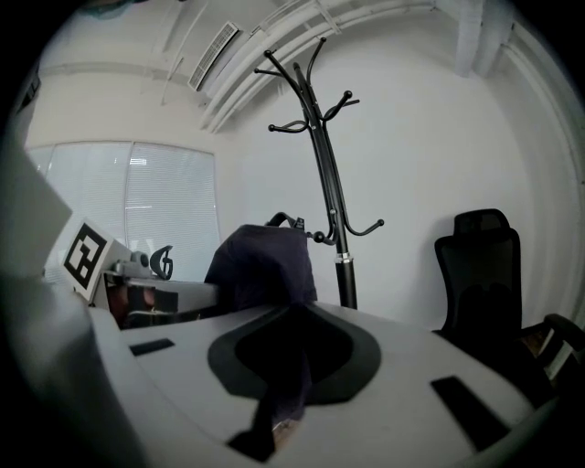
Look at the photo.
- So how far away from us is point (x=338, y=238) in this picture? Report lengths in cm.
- Estimated at 33.6 centimeters.
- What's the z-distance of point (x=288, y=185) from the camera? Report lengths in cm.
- 123.9 centimeters or so.
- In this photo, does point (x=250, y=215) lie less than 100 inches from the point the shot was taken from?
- Yep
